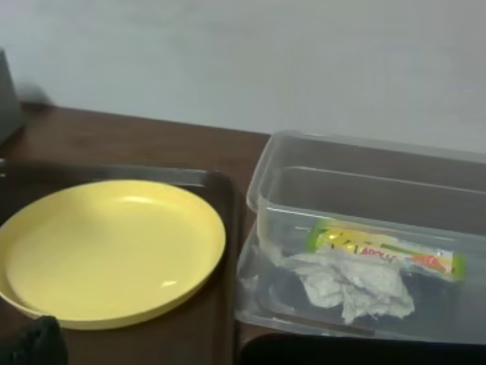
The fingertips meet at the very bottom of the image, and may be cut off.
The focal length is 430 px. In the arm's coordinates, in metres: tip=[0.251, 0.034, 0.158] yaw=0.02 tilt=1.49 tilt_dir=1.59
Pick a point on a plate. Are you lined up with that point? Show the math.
Plate: pixel (107, 251)
Going straight down, the gripper lands: below the image
Offset right in the image ≈ -0.133 m
Offset up in the image ≈ 0.233 m
Image right, in the arm's axes = (cos(yaw), sin(yaw)) = (cos(0.02), sin(0.02)) = (1.000, 0.020)
Image up, in the arm's axes = (-sin(yaw), cos(yaw)) = (-0.020, 1.000)
Move = offset right × image right + offset up × image up = -0.133 × (1.000, 0.020) + 0.233 × (-0.020, 1.000) = (-0.138, 0.230) m
Goal = tip + move = (0.251, 0.034) + (-0.138, 0.230) = (0.113, 0.264) m
Distance to move = √((-0.138)² + 0.230²) = 0.268 m
Lined up (within 0.02 m)? 0.268 ≥ 0.02, so no
